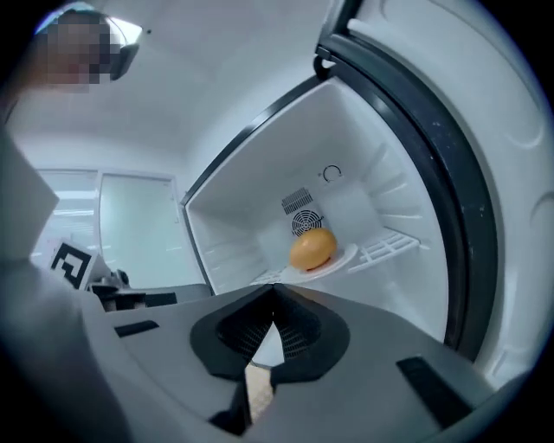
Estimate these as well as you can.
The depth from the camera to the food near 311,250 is 21.0 centimetres.
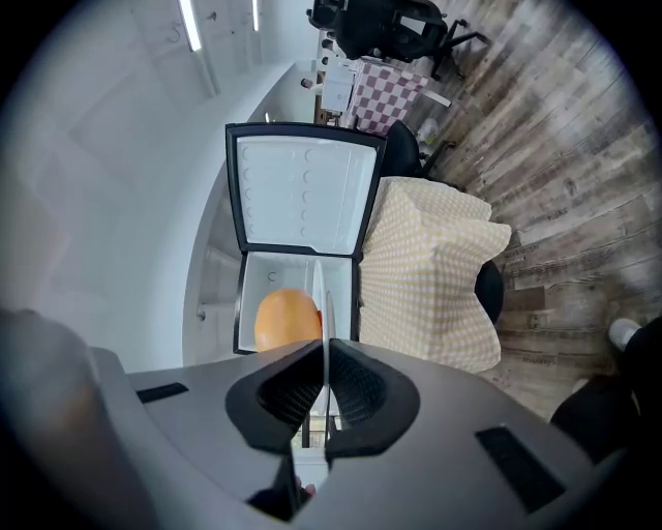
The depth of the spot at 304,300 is 13.9 centimetres.
